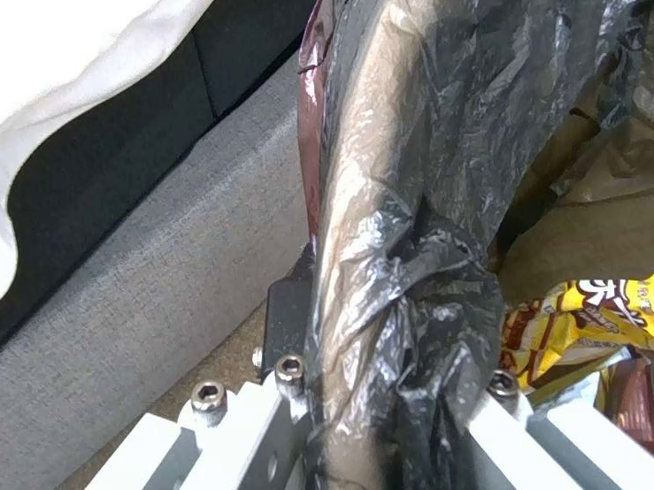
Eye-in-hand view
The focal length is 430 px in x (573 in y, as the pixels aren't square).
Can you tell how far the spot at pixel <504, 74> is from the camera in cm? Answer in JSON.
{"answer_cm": 13.9}
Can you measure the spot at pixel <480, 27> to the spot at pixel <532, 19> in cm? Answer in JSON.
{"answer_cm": 2.5}
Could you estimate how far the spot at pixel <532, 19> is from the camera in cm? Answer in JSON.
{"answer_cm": 13.9}
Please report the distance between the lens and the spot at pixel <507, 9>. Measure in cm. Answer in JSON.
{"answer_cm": 13.1}
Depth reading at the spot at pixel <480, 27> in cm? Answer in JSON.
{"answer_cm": 12.6}
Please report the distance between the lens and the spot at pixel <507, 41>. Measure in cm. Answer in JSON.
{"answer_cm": 13.5}
